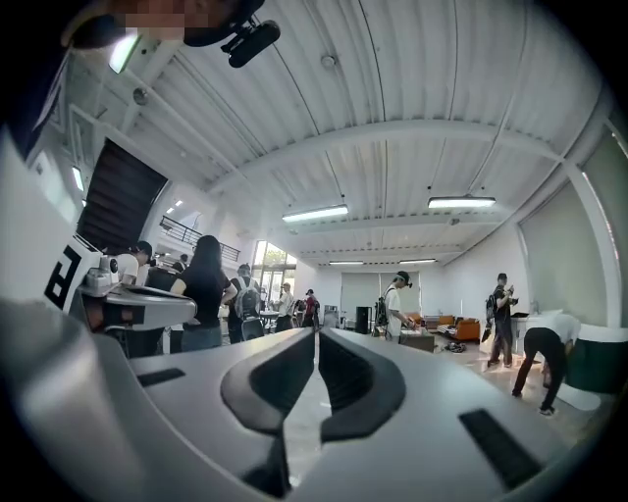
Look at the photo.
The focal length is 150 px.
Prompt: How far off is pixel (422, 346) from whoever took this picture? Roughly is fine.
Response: Approximately 158 centimetres

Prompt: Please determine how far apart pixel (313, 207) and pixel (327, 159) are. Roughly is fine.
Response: Approximately 117 centimetres

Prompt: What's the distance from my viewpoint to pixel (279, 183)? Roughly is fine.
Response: Approximately 229 centimetres

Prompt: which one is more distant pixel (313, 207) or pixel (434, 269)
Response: Pixel (434, 269)

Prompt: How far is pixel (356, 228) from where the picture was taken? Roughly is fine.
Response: Approximately 312 centimetres

